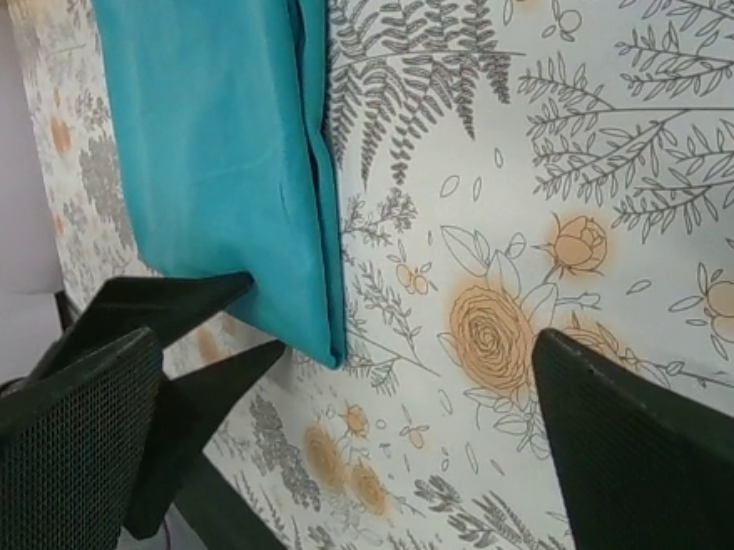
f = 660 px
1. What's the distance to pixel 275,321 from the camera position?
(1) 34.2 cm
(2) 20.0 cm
(1)
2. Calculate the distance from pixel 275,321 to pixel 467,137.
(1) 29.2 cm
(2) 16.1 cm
(2)
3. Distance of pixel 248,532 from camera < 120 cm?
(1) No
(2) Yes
(2)
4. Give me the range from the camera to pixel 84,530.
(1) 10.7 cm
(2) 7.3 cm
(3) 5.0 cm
(1)
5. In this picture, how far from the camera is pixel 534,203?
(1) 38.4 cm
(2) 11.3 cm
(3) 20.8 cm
(3)
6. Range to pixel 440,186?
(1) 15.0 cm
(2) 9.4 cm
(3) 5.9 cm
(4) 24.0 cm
(4)
